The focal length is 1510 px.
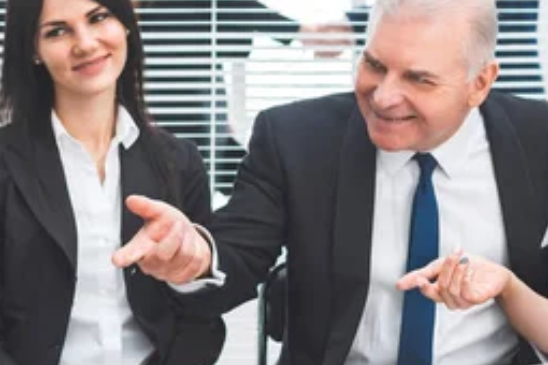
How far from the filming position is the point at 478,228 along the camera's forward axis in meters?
2.62

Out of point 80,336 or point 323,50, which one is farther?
point 323,50

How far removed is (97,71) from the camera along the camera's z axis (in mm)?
2658

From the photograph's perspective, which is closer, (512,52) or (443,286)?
(443,286)

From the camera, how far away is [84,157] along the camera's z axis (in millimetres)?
2686

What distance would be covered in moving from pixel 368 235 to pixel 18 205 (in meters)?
0.61

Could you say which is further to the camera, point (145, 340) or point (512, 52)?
point (512, 52)

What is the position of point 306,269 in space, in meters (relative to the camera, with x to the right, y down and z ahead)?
(0.06, 0.15, 2.60)

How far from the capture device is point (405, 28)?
8.58 ft

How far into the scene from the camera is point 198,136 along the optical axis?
11.2ft

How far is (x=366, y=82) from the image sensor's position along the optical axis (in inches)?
104

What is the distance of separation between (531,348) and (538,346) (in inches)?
1.3

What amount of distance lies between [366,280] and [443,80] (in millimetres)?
362

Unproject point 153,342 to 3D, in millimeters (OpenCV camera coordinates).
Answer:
(-207, 276, 2583)

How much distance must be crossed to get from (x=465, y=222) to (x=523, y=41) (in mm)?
1009

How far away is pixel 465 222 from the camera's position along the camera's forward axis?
2.62 metres

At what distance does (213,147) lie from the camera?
3.40 meters

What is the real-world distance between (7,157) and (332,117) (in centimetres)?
58

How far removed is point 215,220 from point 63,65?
386mm

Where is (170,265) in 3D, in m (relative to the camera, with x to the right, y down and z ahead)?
(-0.17, 0.14, 2.46)

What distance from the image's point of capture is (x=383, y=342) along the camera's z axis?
257 cm
